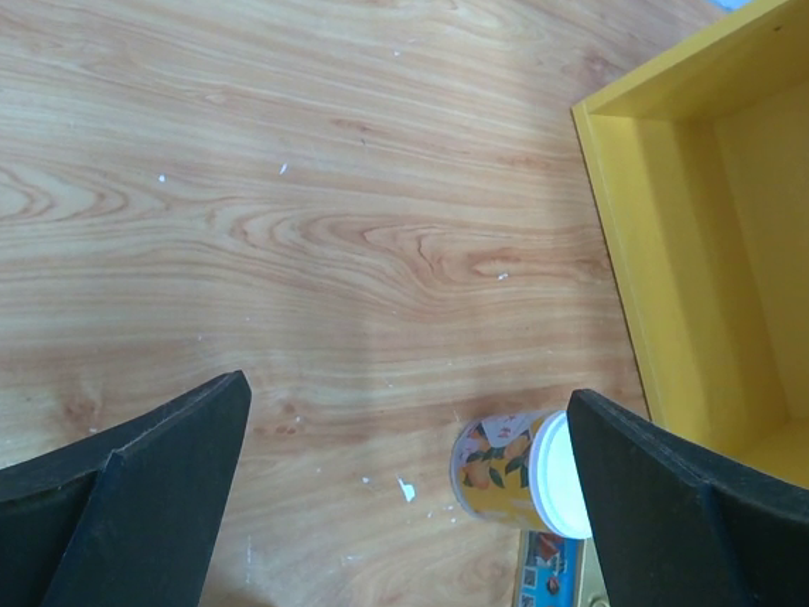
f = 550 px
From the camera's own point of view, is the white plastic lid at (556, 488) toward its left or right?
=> right
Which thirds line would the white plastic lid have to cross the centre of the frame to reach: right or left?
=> left
